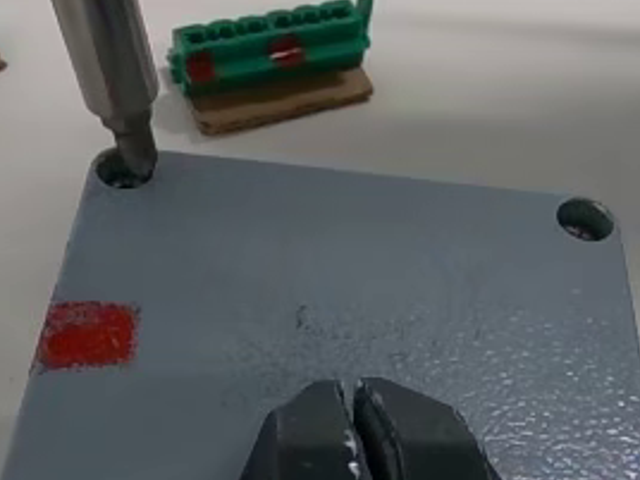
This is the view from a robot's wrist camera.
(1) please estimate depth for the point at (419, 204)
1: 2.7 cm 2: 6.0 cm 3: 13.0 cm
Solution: 3
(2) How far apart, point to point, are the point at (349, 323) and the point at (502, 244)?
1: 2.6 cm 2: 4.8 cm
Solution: 1
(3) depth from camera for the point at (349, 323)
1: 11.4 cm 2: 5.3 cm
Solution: 1
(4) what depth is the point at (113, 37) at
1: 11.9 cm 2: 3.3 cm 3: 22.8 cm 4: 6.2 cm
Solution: 1
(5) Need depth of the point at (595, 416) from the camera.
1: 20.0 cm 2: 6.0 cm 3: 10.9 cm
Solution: 3
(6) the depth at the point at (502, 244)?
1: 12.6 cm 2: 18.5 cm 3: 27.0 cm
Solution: 1
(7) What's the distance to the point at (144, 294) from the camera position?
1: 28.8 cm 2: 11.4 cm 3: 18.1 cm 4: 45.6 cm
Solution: 2
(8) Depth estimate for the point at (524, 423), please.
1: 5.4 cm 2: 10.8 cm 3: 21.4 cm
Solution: 2
